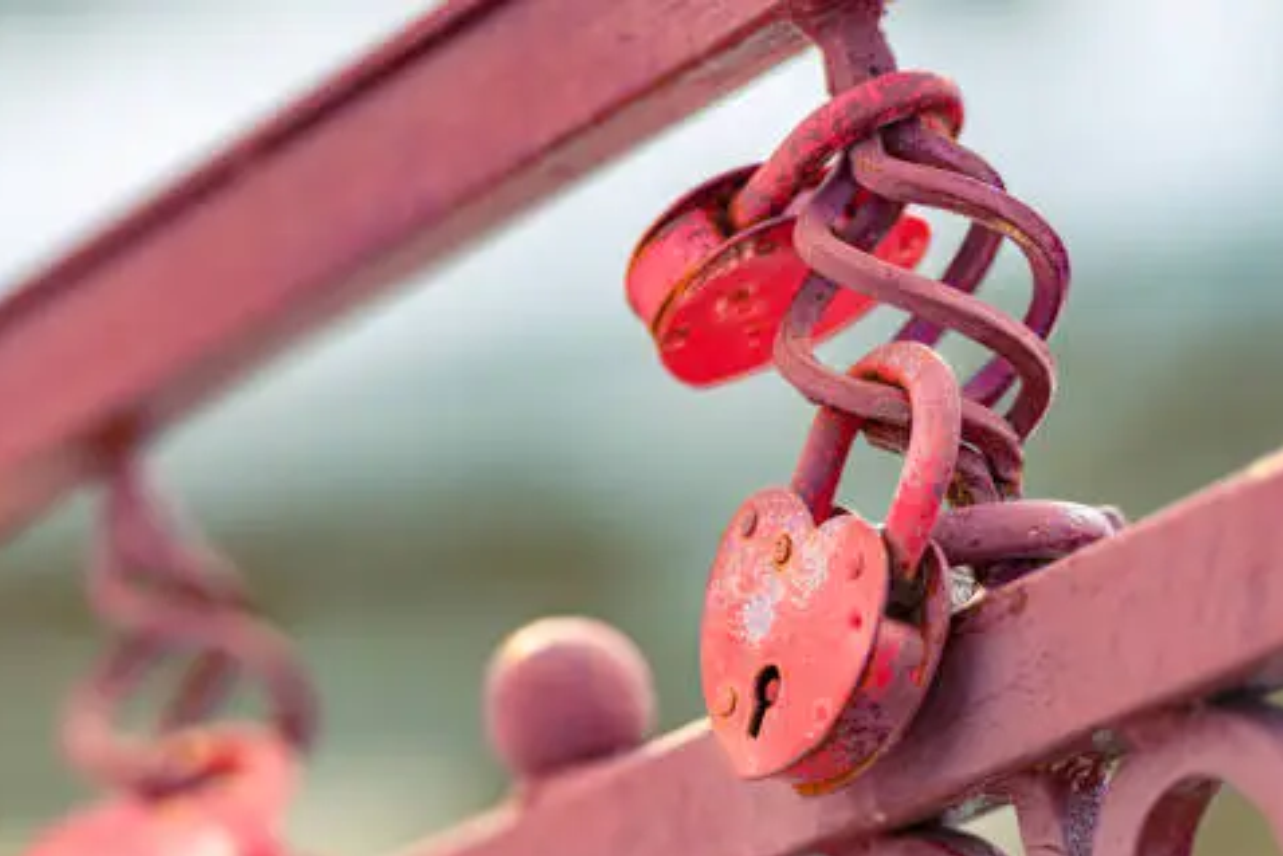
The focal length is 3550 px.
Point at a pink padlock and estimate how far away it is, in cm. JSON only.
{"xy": [836, 597], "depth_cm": 62.3}
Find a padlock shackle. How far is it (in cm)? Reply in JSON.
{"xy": [919, 449], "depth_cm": 61.7}
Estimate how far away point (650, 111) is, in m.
0.739
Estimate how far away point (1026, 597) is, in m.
0.634
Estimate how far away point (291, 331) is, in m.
0.890
